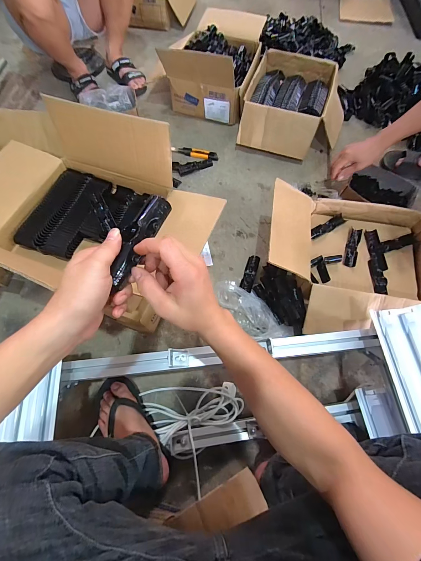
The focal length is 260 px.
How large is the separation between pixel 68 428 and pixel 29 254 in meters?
0.434

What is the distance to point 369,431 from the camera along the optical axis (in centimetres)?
55.8

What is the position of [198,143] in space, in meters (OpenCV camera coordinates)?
(-0.050, -0.556, 1.064)

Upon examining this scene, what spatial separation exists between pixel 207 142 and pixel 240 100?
18.8cm

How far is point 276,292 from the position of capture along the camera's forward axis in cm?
73.3

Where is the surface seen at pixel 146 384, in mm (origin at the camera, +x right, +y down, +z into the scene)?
(-169, 277, 694)

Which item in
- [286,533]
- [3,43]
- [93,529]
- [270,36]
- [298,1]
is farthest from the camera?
[298,1]

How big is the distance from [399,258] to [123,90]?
1127 millimetres

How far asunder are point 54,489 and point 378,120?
1.451 m

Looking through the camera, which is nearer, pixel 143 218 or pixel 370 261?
pixel 143 218

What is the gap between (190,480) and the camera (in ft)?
2.003

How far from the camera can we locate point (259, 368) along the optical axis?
326 mm

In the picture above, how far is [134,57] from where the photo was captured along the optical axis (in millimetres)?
1295

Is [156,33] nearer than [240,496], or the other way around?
[240,496]

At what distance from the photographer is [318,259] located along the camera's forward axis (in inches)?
28.87

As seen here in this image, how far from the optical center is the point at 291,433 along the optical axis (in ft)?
1.030

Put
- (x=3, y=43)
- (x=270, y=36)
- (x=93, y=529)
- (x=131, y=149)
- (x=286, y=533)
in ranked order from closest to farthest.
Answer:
(x=93, y=529)
(x=286, y=533)
(x=131, y=149)
(x=270, y=36)
(x=3, y=43)

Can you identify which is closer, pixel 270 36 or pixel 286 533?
pixel 286 533

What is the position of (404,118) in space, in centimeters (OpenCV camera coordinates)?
(52.0, -43.3, 70.1)

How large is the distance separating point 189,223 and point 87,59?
4.070 feet

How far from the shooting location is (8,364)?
21.7 centimetres

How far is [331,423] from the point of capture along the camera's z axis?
31.8 centimetres

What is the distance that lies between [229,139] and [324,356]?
34.78 inches
